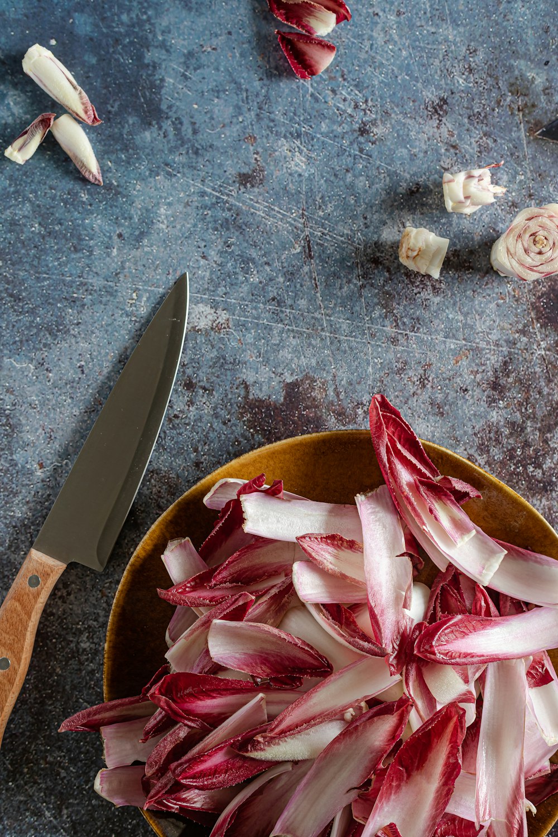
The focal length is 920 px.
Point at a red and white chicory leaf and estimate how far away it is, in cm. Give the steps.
Pixel: (428, 497)
Edge pixels: (370, 405), (487, 582)
Span in the image = √((487 - 370)² + (582 - 405)²) = 212 px
Real span ≈ 10.2 cm
Distance = focal length · real span / span in the image = 920 · 10.2 / 212 = 44.3 cm
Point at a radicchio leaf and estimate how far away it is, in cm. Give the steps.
Pixel: (385, 572)
Edge pixels: (377, 489), (395, 673)
Span in the image = √((395 - 377)² + (673 - 489)²) = 185 px
Real span ≈ 8.7 cm
Distance = focal length · real span / span in the image = 920 · 8.7 / 185 = 43.3 cm
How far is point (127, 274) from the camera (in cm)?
51.1
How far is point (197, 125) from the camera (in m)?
0.518
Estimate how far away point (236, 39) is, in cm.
52.1
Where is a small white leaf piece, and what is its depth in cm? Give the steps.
Pixel: (58, 83)
Edge pixels: (28, 49), (98, 124)
Span in the image = √((98 - 28)² + (124 - 49)²) = 103 px
Real span ≈ 5.5 cm
Distance = focal length · real span / span in the image = 920 · 5.5 / 103 = 49.1 cm
